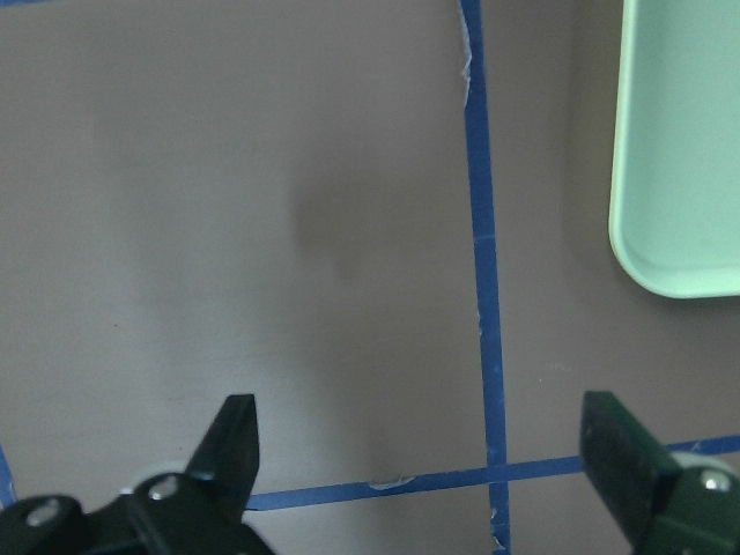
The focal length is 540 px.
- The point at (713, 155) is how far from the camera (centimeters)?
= 22.9
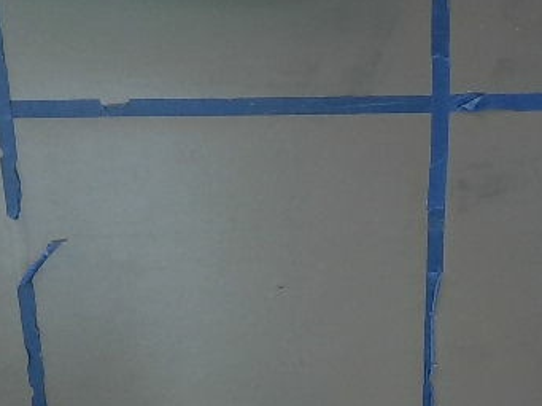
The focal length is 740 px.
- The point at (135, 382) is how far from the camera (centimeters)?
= 47.2
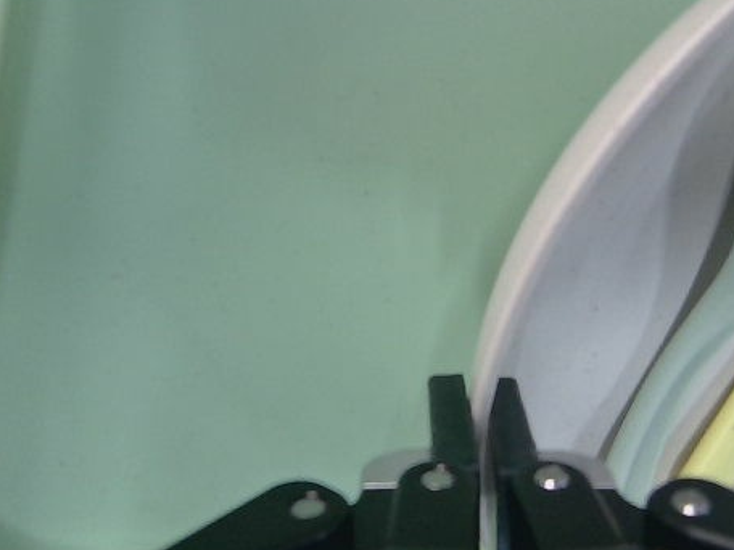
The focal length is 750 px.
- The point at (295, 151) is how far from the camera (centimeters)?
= 16.6
